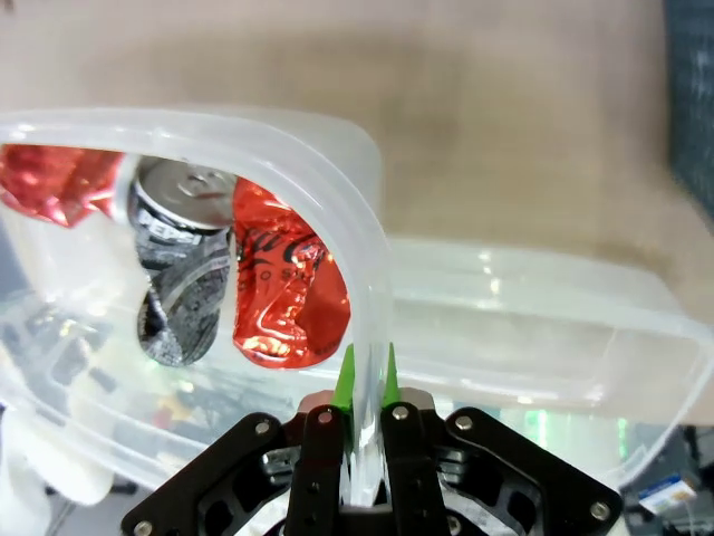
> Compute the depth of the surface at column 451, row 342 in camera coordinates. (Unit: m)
0.381m
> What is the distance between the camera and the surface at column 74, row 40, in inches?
12.0in
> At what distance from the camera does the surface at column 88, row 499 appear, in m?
0.475m
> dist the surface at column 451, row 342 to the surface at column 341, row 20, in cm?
29.6cm
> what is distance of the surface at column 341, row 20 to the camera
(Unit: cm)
24.8cm
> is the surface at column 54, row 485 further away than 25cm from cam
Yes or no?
Yes
